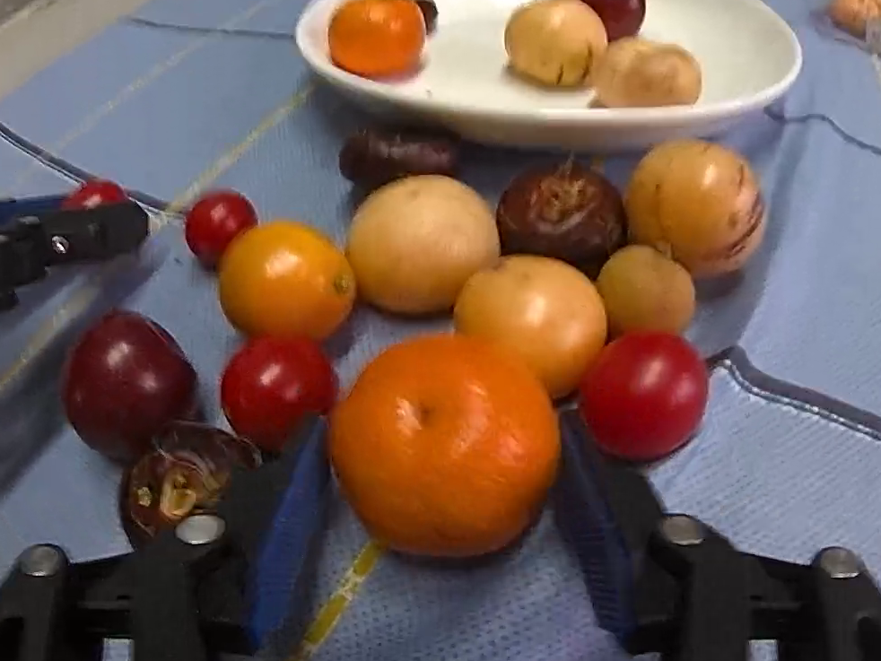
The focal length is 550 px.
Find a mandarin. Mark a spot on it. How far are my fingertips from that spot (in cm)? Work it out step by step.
Where the fingertips would meet: at (442, 440), depth ≈ 12.9 cm
Mandarin: at (444, 440), depth ≈ 9.7 cm
Ahead = object depth − fingertip depth = 9.7 − 12.9 = -3.2 cm
Right of the fingertips ≈ 0.0 cm
Down from the fingertips ≈ -0.9 cm
Straight-line distance = √(ahead² + right² + down²) = √((-3.2)² + 0.0² + (-0.9)²) = 3.3 cm
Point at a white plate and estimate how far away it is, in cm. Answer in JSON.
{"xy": [748, 51], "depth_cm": 24.1}
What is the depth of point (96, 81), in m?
0.349
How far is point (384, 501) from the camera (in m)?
0.098
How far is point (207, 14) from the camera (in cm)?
41.1
